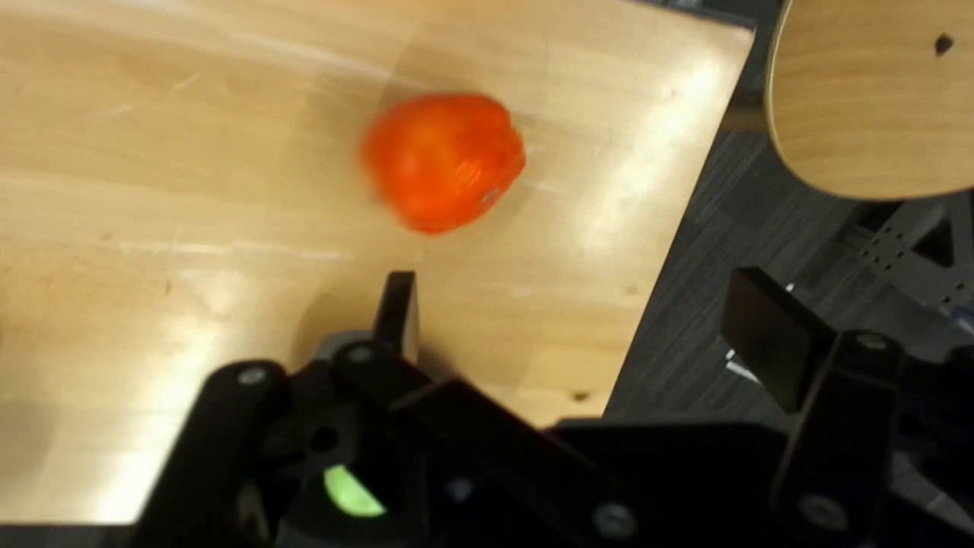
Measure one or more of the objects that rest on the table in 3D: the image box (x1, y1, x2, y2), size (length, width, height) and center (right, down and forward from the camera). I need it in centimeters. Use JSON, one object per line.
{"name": "red tomato", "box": [362, 94, 526, 234], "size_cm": [7.8, 6.5, 5.9], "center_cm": [-2.4, -7.0, 31.3]}

